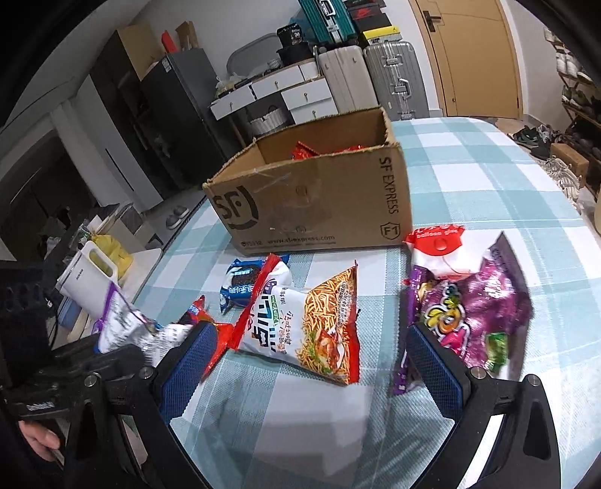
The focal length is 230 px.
How much farther from the camera is the surface at (436, 134) than the purple candy bag at (473, 312)? -> Close to 0.257 m.
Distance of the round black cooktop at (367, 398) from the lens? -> I can't see the round black cooktop here.
Is there a noodle bag in view? Return a boolean. -> true
Is there a red-and-white packet in view? Return a boolean. -> true
